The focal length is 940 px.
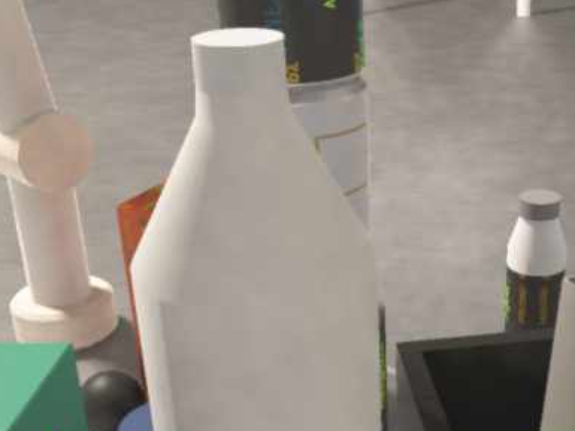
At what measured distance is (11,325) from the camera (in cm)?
81.3

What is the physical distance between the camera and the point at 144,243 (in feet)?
1.088

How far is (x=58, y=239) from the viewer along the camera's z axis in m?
0.744

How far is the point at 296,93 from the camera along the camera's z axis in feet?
1.379

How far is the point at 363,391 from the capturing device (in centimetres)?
33.6

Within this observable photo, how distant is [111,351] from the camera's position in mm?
760

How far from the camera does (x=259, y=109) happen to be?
0.309 meters

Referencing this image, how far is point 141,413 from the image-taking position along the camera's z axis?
621 millimetres
